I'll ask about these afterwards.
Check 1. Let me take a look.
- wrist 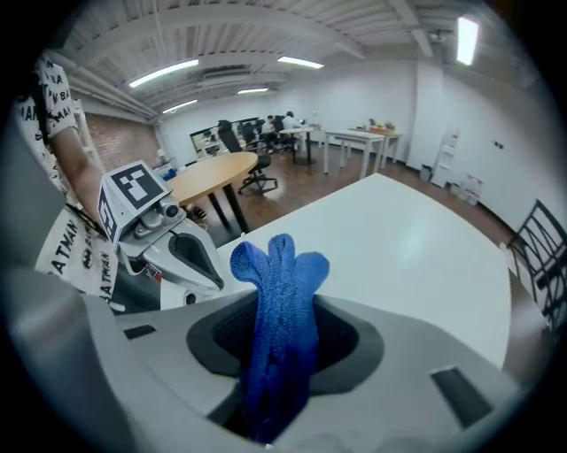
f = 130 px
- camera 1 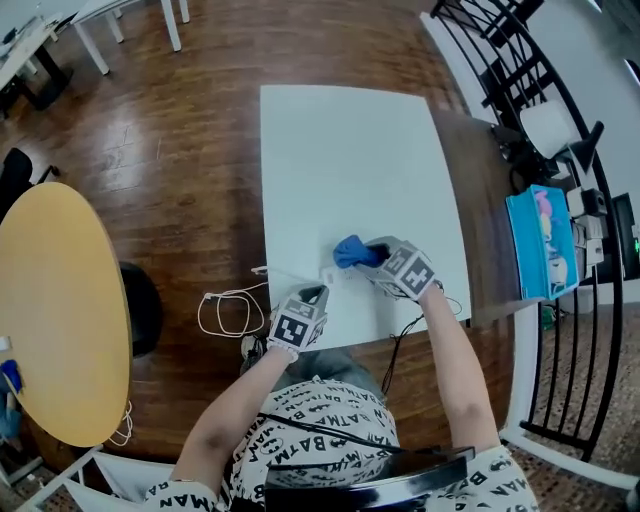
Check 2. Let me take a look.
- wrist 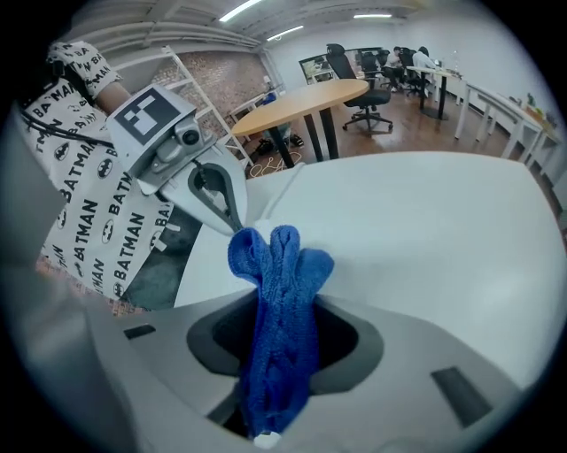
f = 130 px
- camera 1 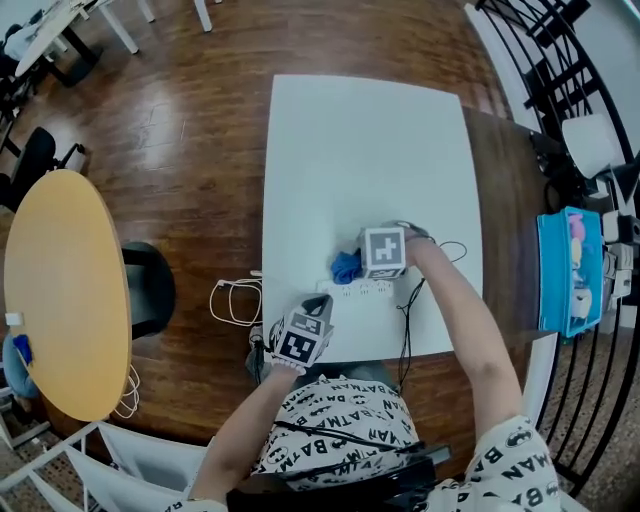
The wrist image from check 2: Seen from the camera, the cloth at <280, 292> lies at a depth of 0.08 metres.
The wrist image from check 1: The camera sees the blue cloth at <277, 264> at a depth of 0.10 metres.
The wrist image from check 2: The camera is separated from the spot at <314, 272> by 0.10 metres.
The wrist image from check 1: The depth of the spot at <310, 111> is 3.71 metres.
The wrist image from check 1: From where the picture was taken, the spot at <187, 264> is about 0.14 metres away.
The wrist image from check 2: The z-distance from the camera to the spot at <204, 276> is 0.19 metres.
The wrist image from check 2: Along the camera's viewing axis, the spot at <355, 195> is 0.16 metres out.
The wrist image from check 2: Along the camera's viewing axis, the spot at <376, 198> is 0.15 metres out.
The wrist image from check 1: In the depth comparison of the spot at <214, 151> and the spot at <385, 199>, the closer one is the spot at <385, 199>.
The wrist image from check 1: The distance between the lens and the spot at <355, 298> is 0.17 metres.
